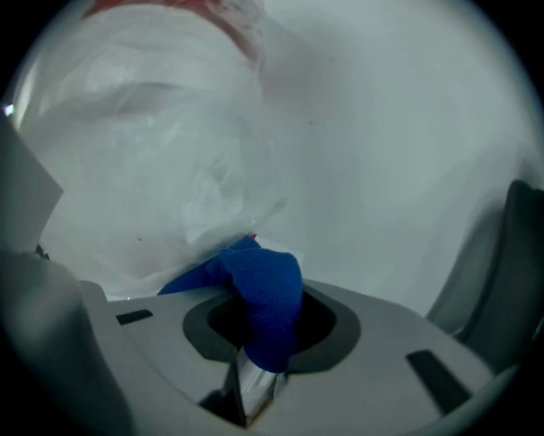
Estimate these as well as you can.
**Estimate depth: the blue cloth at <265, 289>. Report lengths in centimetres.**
Looks like 6.9 cm.

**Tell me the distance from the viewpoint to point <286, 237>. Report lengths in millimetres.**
I'd say 191 mm.

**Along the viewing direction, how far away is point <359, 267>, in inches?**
It's 6.3 in away.

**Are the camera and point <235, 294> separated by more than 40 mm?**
Yep

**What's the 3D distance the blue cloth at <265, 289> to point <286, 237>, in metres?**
Somewhere around 0.125 m.

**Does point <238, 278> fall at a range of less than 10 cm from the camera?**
Yep

